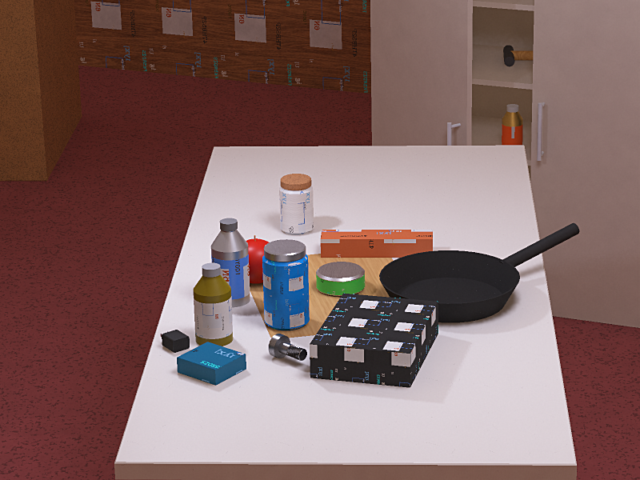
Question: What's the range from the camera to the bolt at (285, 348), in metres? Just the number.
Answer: 3.04

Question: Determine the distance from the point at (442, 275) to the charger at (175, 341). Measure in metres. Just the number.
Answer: 0.53

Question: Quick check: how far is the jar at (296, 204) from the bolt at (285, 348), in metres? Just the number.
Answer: 0.56

